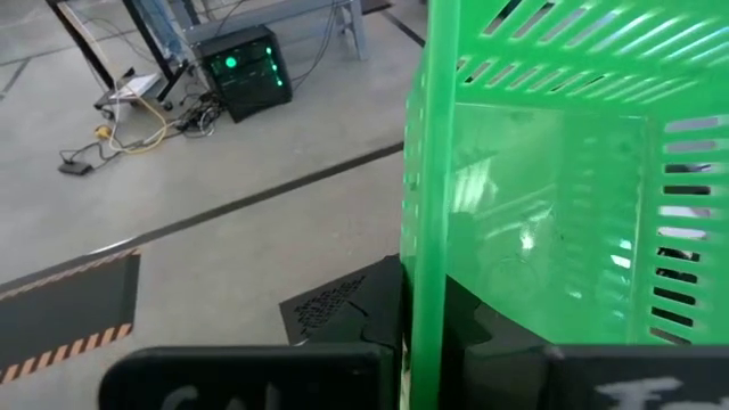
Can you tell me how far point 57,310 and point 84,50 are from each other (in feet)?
7.01

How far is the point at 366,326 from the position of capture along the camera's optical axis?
65mm

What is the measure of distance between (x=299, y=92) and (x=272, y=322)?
1825 mm

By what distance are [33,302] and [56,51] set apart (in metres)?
3.09

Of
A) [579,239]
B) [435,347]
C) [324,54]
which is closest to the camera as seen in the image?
[435,347]

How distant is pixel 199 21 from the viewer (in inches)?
102.77

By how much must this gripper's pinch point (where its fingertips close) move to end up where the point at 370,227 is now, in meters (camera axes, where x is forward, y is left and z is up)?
(1.677, -0.003, -0.069)

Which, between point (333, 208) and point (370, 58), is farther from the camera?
point (370, 58)

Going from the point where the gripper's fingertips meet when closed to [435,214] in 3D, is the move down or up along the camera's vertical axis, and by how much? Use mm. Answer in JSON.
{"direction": "up", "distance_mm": 18}

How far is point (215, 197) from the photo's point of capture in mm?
2104

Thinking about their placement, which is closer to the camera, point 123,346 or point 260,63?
point 123,346

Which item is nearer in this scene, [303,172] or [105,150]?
[303,172]

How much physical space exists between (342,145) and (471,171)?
6.952 feet

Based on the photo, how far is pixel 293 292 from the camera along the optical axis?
1.61m

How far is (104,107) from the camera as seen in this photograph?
114.30 inches

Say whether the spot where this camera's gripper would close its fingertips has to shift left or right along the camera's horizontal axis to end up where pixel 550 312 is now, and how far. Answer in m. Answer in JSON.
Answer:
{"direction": "right", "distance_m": 0.081}

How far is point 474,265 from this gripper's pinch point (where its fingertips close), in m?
0.08

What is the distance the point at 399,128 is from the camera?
7.483 ft

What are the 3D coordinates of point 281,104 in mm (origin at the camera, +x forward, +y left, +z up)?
(2681, 628, 762)

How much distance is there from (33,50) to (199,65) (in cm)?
261.7

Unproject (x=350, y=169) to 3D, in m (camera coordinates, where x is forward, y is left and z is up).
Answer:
(2.091, 0.101, 0.225)

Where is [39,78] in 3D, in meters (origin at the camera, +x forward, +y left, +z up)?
(3.546, 3.194, 1.271)

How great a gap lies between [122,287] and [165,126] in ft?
4.57

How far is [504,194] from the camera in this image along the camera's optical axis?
18.5 centimetres

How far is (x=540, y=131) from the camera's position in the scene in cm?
18.9

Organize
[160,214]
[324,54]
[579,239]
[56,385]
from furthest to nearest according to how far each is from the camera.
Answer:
[324,54], [160,214], [56,385], [579,239]

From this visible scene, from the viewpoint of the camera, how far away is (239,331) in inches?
59.61
